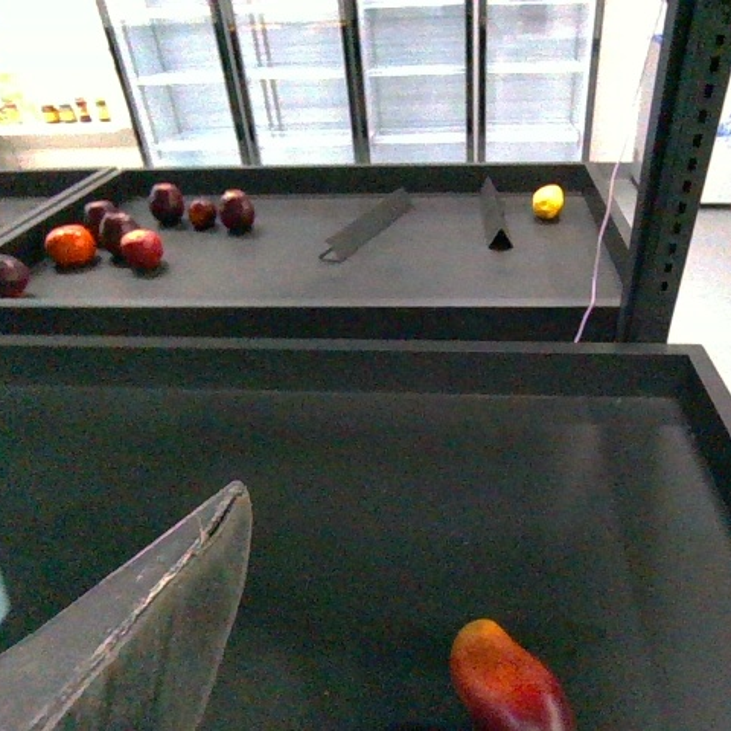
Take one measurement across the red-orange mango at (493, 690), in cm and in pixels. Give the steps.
Real span: about 6.5 cm
Edge pixels: (465, 704), (543, 666)
Span in the image = sqrt((543 - 465)^2 + (704 - 666)^2) = 87 px
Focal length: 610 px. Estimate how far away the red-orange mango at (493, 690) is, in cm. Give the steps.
Distance from the camera = focal length * real span / span in the image = 610 * 6.5 / 87 = 45.6 cm
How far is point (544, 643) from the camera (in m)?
0.51
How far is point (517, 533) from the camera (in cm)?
62.2
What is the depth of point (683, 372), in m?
0.79
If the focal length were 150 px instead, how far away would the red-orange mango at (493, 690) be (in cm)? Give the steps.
Distance from the camera = focal length * real span / span in the image = 150 * 6.5 / 87 = 11.2 cm
